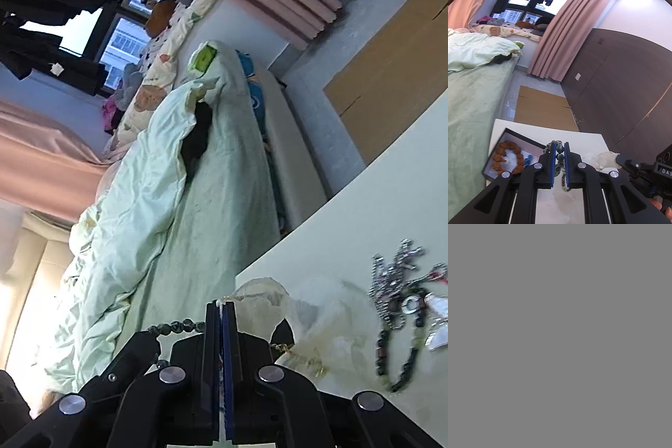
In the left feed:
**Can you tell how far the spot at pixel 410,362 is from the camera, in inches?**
About 7.4 in

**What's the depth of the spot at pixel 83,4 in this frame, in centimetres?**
About 158.3 cm

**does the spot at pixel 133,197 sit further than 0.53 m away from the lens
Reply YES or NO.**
YES

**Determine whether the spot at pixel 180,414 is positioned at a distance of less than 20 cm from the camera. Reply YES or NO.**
YES

